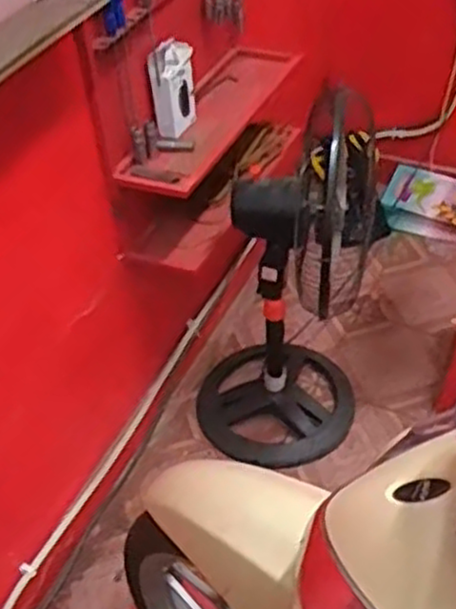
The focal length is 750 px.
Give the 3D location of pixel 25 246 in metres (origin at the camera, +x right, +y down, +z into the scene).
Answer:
(-0.328, -0.093, 1.219)

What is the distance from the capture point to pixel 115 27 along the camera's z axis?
1.261 metres

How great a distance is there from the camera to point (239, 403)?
1.853 metres

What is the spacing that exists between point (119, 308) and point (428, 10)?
1.153 metres

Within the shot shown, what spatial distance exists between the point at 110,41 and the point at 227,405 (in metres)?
0.919

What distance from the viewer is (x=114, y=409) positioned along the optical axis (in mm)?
1608

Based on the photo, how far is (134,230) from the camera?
4.980 feet

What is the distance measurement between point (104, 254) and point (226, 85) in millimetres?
482

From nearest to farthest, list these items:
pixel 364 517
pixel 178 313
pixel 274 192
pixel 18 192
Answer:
pixel 364 517 < pixel 18 192 < pixel 274 192 < pixel 178 313

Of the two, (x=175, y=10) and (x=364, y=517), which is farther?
(x=175, y=10)

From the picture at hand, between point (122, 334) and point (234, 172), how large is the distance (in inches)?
16.88

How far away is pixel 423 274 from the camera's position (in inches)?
85.79

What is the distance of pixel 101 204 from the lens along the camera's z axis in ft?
4.446

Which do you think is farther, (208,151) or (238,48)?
(238,48)

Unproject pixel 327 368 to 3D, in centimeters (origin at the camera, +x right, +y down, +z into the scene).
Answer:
(24.3, 15.8, 184.7)

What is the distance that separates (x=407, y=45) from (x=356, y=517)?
170.3 centimetres

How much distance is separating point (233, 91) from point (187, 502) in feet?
3.188

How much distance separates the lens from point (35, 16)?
3.429 ft

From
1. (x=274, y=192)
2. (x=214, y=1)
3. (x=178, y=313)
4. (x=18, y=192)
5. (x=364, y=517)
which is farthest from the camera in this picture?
(x=178, y=313)

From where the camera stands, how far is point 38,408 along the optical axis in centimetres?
137.6

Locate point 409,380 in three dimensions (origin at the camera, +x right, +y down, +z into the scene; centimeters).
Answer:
(42.9, 18.1, 177.9)

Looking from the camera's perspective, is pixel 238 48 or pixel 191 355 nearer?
pixel 238 48

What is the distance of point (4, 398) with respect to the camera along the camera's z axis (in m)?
1.289
